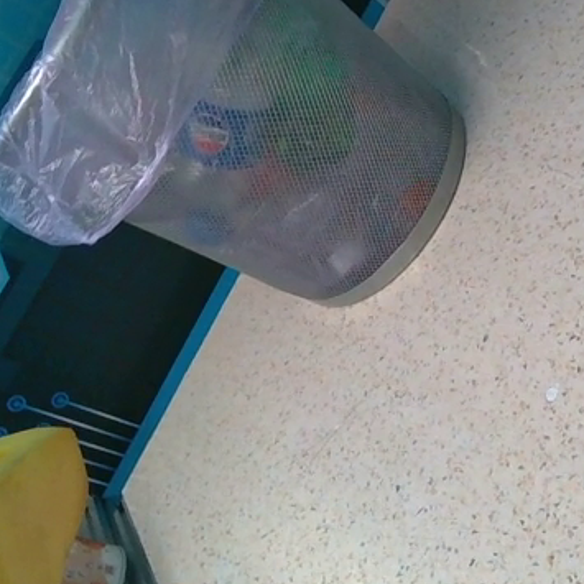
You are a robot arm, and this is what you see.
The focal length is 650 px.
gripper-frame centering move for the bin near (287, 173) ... 5.8 centimeters left / 8.9 centimeters down
